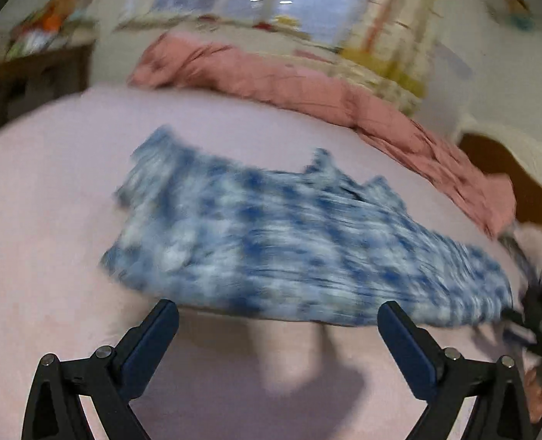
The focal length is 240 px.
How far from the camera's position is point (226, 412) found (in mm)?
90

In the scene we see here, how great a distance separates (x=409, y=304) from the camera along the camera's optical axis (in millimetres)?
159

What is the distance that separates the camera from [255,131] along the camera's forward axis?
0.48 m

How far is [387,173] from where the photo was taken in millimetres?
569

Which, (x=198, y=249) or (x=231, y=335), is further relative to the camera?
(x=198, y=249)

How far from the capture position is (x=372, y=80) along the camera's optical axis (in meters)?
0.95

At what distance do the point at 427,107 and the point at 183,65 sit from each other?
1.39 metres

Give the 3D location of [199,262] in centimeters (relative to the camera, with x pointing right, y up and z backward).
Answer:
(-4.4, -2.6, -14.1)

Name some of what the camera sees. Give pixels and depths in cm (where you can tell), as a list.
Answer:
- rumpled pink quilt [316,92]: 83.0 cm
- pale pink bed sheet [47,284]
- wooden headboard [516,177]

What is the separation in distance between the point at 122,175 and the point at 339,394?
11.33 inches

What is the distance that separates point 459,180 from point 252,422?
967 mm

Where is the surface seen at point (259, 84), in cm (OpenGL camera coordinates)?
(-4.5, 50.6, -78.0)

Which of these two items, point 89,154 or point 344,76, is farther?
point 344,76

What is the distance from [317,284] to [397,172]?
0.61 meters

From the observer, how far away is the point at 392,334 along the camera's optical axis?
82 millimetres

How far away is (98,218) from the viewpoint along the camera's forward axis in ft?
0.55

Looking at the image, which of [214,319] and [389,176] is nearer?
[214,319]

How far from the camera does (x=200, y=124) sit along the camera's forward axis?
0.44 meters
